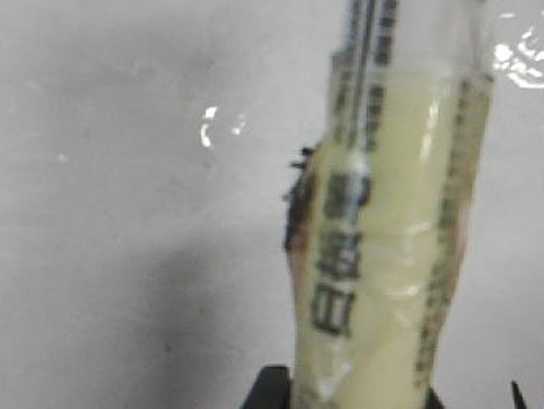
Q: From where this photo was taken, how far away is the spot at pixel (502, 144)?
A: About 17.9 centimeters from the camera.
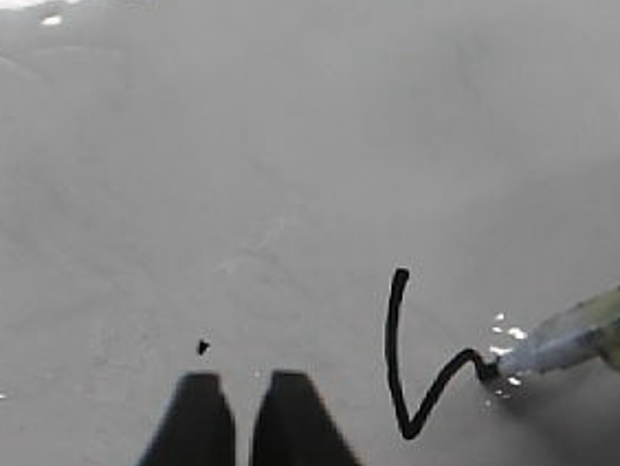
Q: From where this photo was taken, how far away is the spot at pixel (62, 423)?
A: About 26.6 centimeters from the camera.
